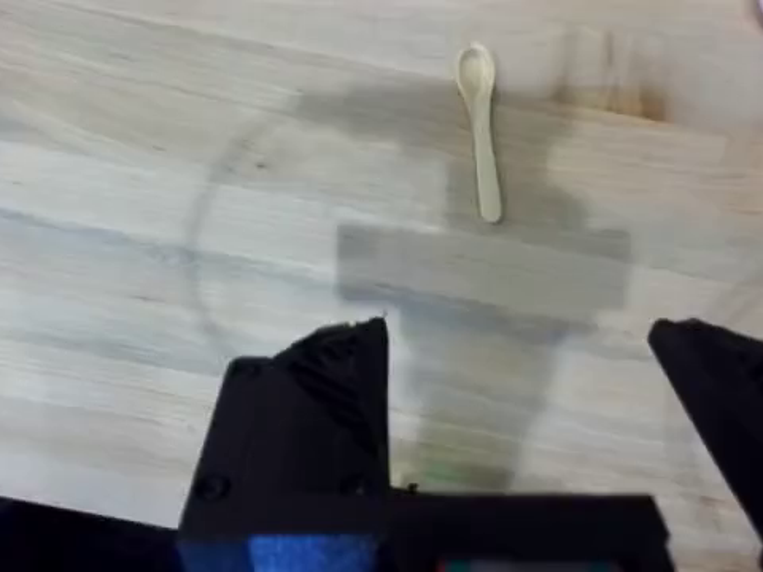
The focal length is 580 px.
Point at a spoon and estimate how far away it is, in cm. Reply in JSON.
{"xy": [477, 70], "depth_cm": 36.0}
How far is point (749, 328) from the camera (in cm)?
38.9
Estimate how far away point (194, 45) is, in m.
0.365
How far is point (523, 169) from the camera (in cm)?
37.3
